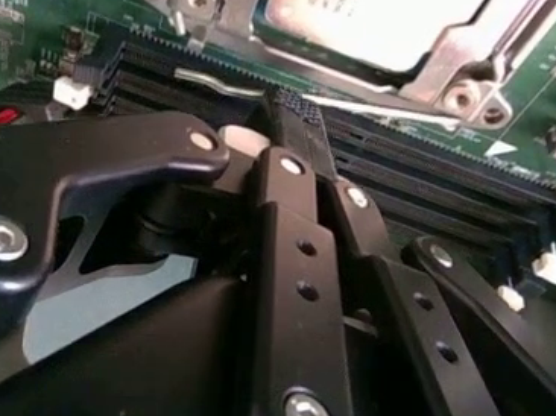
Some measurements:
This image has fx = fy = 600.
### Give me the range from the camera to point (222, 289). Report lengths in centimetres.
Point (222, 289) sits about 9 cm away.

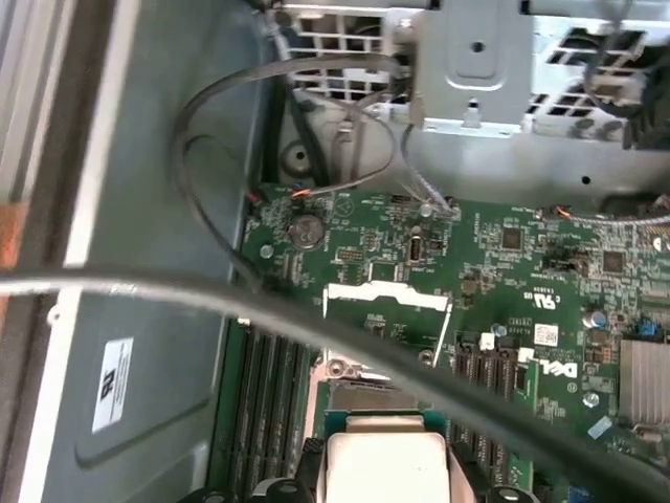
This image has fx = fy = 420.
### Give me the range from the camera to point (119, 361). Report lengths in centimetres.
Point (119, 361) sits about 15 cm away.

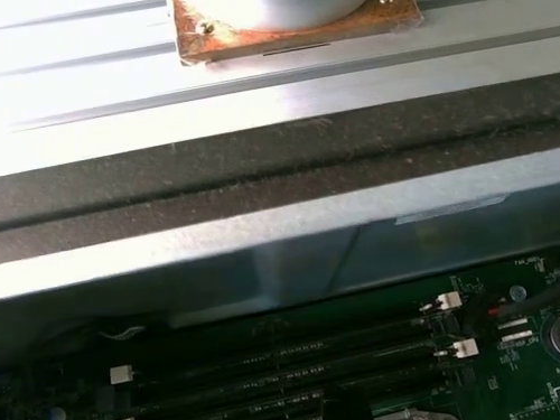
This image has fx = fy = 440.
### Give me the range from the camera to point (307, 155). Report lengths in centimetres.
Point (307, 155) sits about 7 cm away.

